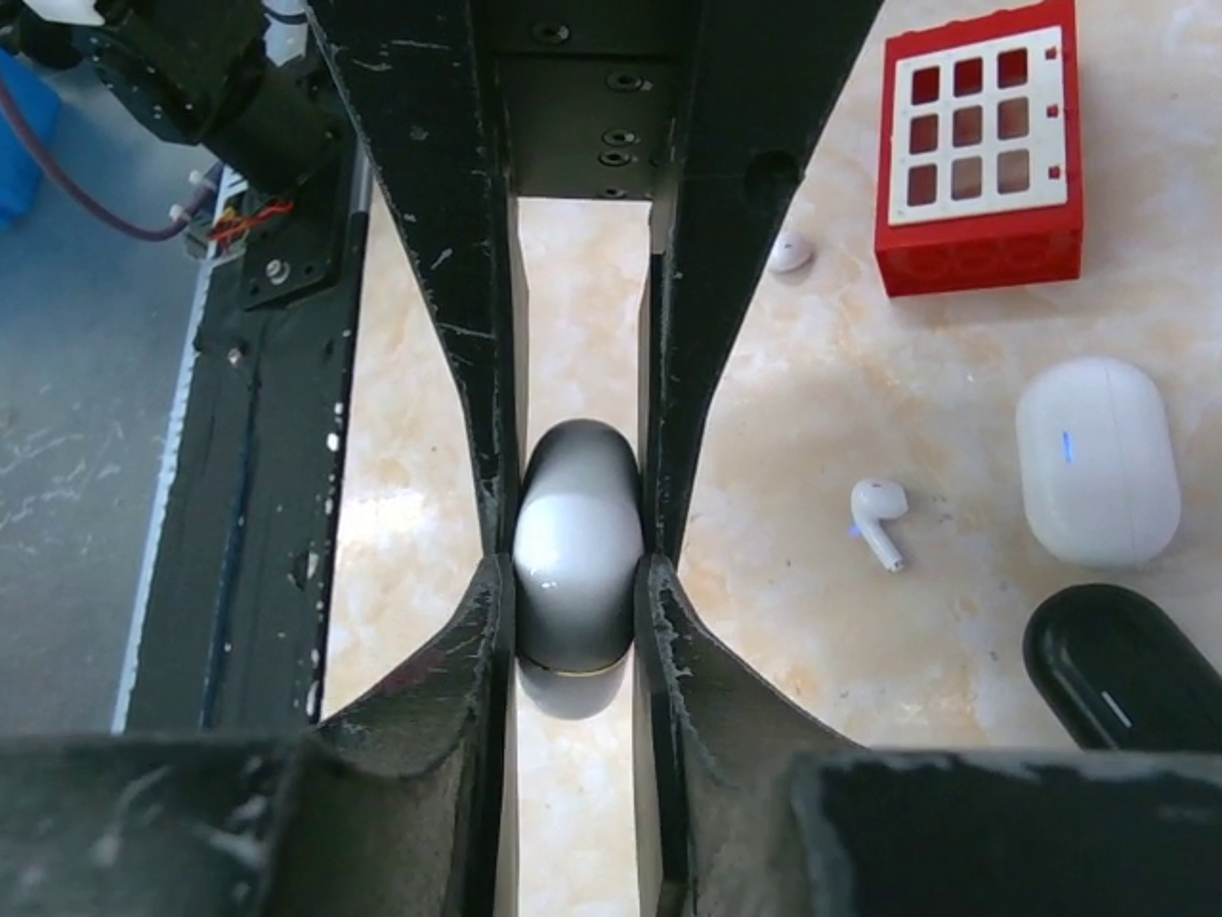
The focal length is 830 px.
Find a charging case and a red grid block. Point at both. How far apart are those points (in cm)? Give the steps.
Charging case: pixel (1093, 425), depth ≈ 24.0 cm
Red grid block: pixel (980, 176), depth ≈ 27.5 cm
Gap across the image ≈ 8.7 cm
Depth gap = 27.5 - 24.0 = 3.5 cm
Distance = √(gap across the image² + depth gap²) = √(8.7² + 3.5²) = 9.4 cm
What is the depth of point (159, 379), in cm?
49.3
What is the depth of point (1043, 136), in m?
0.268
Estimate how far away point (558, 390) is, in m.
0.363
